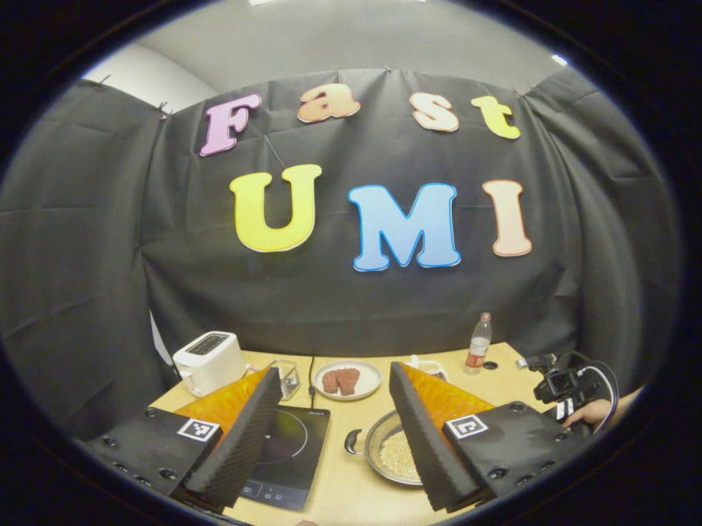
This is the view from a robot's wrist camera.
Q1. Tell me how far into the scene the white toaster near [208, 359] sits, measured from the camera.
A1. Its depth is about 506 mm.

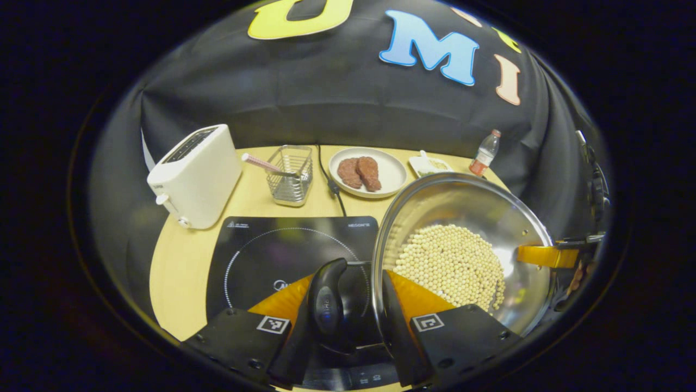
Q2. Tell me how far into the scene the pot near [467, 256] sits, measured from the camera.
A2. Its depth is about 182 mm.

